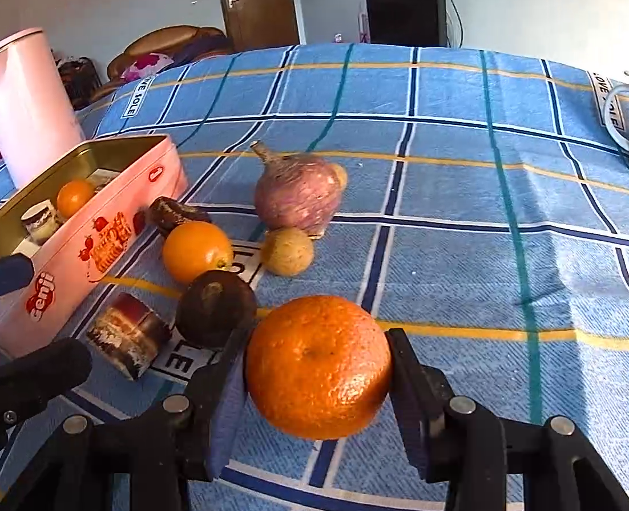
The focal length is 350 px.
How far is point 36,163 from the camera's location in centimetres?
35.7

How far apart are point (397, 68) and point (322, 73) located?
0.085m

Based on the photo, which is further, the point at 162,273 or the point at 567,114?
the point at 567,114

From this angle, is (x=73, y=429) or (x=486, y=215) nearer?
(x=73, y=429)

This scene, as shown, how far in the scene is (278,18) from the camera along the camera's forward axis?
361.7 centimetres

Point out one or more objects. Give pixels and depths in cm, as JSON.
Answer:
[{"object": "bumpy mandarin", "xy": [318, 367], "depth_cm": 9.2}]

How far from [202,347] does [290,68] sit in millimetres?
343

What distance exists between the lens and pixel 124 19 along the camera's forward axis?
2.943 meters

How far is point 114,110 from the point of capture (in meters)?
0.448

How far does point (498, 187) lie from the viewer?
218mm

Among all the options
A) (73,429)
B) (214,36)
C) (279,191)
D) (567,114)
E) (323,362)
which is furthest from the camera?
(214,36)

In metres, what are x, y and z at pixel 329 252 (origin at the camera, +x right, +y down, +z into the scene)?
(0.008, -0.002, 0.195)

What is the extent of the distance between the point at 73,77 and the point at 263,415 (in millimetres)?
4222

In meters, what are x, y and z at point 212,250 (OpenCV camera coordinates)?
(-0.052, -0.002, 0.173)

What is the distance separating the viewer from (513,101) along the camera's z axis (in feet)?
0.950

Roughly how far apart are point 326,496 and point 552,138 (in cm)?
34.1

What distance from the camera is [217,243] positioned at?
0.175 metres

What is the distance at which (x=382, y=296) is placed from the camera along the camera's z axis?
166 millimetres
